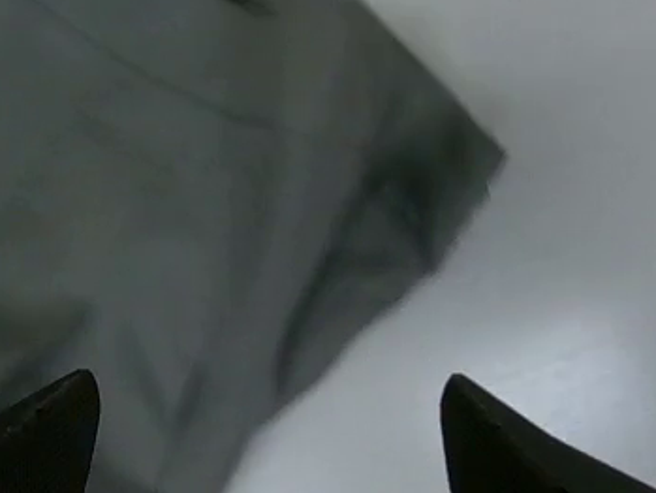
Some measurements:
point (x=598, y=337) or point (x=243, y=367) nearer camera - point (x=243, y=367)
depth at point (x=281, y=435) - 33.7 cm
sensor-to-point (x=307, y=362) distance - 32.0 cm
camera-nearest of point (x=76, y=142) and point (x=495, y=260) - point (x=76, y=142)
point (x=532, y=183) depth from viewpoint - 33.9 cm
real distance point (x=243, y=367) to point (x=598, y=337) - 17.2 cm
